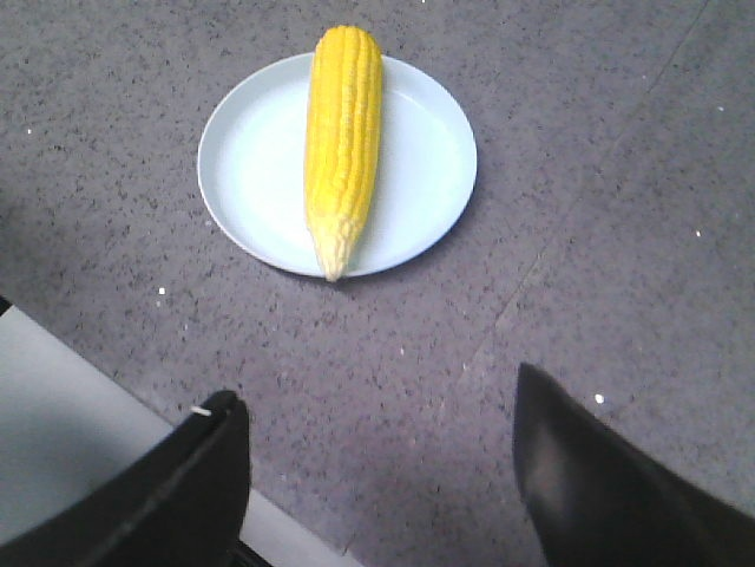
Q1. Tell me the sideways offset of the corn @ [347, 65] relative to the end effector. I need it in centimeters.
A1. 2.2 centimeters to the left

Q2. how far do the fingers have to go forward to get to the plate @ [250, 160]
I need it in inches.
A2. around 12.0 inches

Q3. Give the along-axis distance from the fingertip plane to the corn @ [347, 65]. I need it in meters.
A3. around 0.300 meters

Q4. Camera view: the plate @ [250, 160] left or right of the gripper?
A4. left

